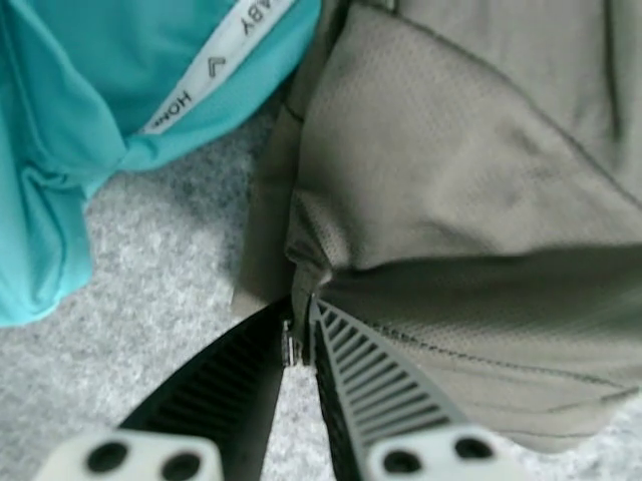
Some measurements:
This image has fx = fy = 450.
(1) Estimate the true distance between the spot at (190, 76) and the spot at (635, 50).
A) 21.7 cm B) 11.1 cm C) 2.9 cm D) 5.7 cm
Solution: B
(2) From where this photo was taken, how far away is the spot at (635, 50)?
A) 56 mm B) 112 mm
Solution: B
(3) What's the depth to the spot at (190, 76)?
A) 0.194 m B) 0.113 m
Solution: B
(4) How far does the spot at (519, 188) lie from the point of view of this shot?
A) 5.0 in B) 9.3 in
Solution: A
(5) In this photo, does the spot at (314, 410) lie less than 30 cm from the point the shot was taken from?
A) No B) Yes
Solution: B
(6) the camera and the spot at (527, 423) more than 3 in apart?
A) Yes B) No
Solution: A
